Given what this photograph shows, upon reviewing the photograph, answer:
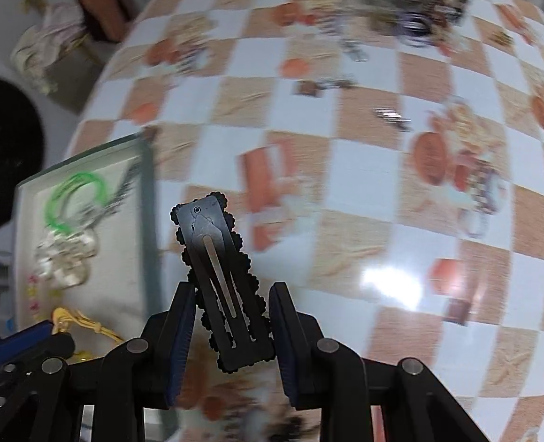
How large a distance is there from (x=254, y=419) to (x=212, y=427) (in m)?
0.04

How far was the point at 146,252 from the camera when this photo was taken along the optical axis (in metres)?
0.23

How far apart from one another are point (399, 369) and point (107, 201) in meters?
0.29

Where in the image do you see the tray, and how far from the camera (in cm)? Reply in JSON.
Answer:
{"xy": [149, 228], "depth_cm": 24.2}

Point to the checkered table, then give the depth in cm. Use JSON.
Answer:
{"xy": [426, 180], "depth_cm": 22.6}

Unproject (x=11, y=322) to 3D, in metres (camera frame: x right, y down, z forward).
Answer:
(-0.833, 0.342, 0.607)

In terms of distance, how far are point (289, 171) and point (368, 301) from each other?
12.8 centimetres

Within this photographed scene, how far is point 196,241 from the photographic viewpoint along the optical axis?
0.419 feet

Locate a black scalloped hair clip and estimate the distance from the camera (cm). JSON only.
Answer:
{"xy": [225, 283], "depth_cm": 12.5}

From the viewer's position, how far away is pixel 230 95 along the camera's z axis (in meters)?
0.28

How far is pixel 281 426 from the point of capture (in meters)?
0.20

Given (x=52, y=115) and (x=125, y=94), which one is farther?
(x=52, y=115)

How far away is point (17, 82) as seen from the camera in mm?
561

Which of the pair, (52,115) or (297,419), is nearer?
(297,419)

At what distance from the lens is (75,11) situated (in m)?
0.54

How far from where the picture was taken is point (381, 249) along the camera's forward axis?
0.22 m

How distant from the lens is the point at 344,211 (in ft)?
0.77

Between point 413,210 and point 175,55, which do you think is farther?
point 175,55

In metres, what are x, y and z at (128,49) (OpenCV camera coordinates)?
(-0.202, -0.257, 0.332)

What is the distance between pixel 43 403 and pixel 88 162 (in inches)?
11.35
